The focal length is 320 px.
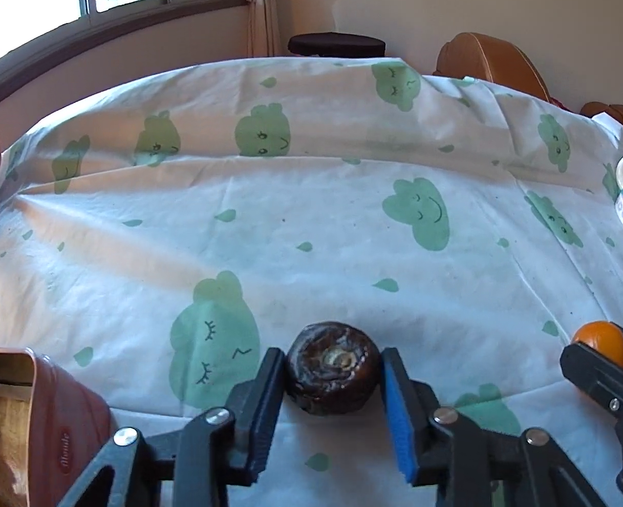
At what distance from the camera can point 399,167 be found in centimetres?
22.8

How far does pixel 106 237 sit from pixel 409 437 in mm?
201

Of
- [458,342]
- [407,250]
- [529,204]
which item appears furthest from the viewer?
[529,204]

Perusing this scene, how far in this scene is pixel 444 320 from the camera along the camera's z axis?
0.140 meters

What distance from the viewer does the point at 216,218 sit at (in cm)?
18.8

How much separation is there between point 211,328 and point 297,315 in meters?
0.041

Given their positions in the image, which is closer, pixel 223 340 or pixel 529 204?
pixel 223 340

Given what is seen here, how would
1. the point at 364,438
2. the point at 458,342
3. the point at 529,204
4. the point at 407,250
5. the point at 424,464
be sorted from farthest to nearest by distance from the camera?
1. the point at 529,204
2. the point at 407,250
3. the point at 458,342
4. the point at 364,438
5. the point at 424,464

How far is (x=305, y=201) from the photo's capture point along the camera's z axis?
200 millimetres

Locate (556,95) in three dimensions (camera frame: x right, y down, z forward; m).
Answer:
(1.810, -1.260, 1.595)

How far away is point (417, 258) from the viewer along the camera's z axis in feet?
0.556

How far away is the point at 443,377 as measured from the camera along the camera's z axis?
0.120 meters

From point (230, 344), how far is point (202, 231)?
0.076 meters

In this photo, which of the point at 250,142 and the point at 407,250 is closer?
the point at 407,250

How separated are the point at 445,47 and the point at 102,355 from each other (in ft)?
6.622

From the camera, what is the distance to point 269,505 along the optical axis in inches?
3.39

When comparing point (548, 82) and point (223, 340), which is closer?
point (223, 340)

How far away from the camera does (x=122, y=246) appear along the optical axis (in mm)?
169

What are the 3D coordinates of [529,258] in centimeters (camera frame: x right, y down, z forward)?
(14.1, 0.0, 16.8)

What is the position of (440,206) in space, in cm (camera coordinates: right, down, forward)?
(8.8, -3.4, 20.1)

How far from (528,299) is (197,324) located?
180 millimetres

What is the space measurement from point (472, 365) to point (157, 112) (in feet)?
0.952

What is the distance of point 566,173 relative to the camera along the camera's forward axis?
0.237 meters
